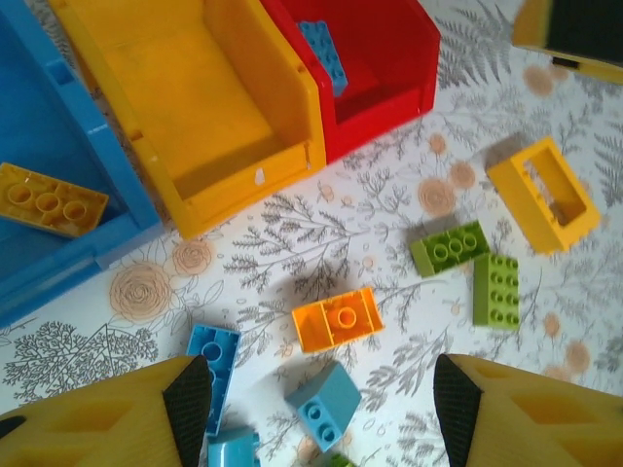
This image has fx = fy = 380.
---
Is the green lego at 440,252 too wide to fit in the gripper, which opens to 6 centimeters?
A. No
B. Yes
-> A
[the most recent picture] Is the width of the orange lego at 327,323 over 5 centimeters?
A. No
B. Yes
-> A
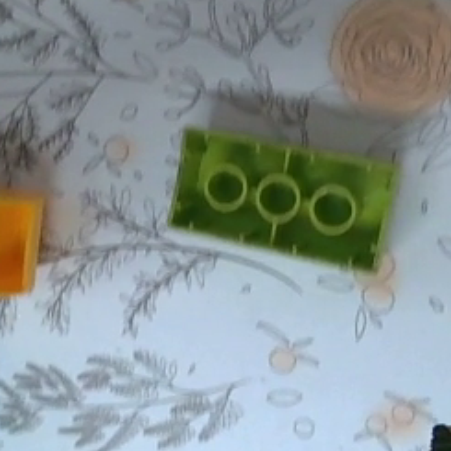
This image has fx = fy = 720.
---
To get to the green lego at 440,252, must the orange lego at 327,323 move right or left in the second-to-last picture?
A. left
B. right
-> B
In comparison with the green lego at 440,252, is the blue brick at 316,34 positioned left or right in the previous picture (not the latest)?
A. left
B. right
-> A
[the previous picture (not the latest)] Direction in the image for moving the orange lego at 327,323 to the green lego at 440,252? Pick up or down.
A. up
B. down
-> A
